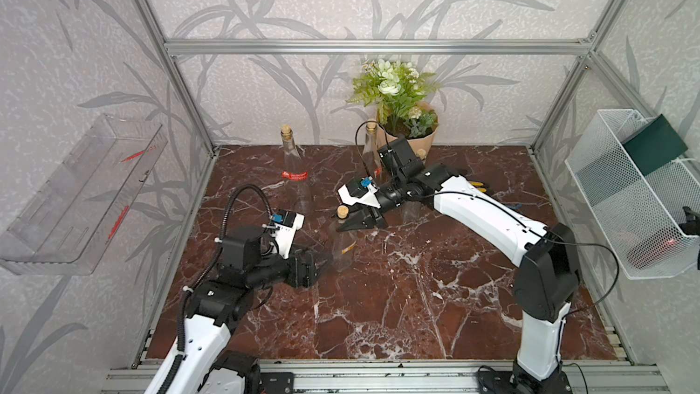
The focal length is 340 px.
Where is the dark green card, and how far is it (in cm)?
(652, 147), 74.2 cm
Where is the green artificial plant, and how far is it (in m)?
(399, 91), 0.960 m
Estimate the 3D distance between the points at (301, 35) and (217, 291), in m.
0.71
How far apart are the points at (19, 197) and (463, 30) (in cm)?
104.0
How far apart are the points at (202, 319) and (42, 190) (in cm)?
39.4
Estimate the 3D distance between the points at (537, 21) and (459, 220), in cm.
68.1
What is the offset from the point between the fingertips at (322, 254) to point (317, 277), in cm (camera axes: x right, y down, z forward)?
-0.2, 2.9, -7.4
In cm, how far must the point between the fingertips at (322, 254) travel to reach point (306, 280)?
9.8
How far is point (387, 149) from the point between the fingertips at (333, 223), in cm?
19.6
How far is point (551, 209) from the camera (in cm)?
107.4
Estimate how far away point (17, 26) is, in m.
0.57
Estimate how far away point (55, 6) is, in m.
0.65
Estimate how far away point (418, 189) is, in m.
0.63
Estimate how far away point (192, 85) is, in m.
1.07
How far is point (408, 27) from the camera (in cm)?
94.6
